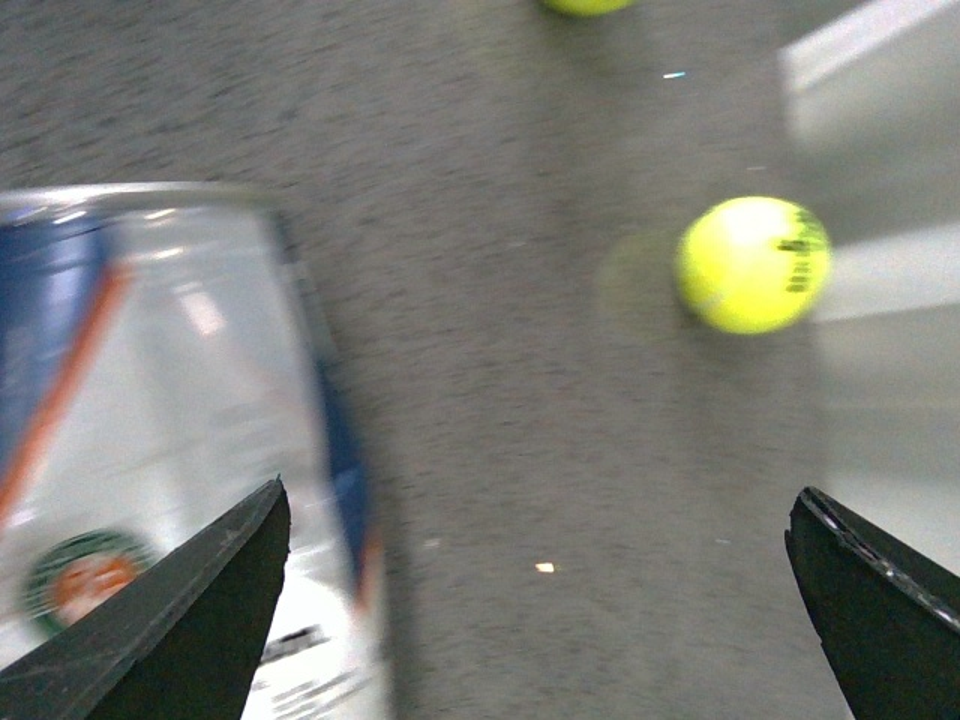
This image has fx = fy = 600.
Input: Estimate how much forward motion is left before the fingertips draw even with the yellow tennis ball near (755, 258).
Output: 18.9cm forward.
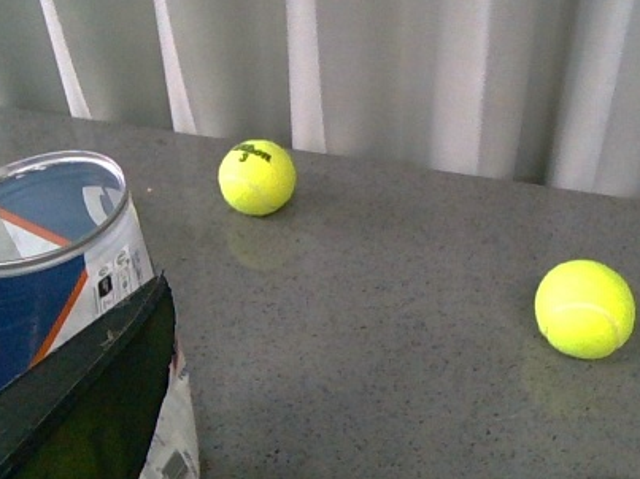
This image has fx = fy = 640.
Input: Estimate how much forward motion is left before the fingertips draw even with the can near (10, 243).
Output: 12.3cm forward.
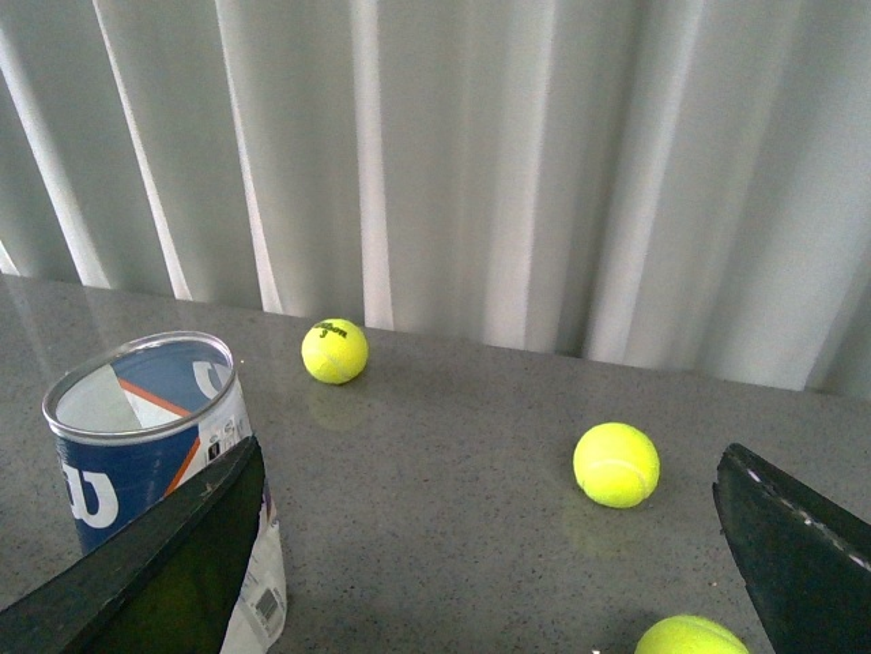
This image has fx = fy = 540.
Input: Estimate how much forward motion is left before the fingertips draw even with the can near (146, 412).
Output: 12.3cm forward.
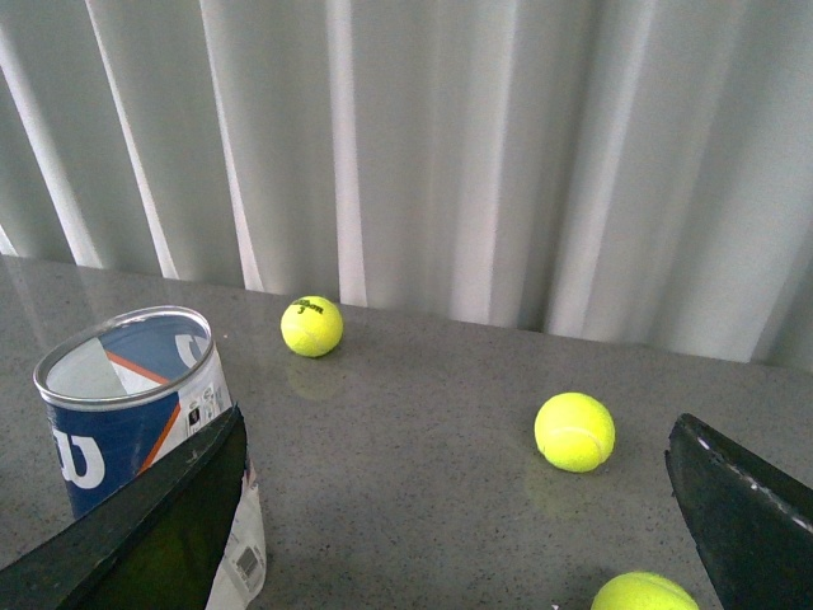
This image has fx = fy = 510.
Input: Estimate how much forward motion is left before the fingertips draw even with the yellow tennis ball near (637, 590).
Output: 9.9cm forward.
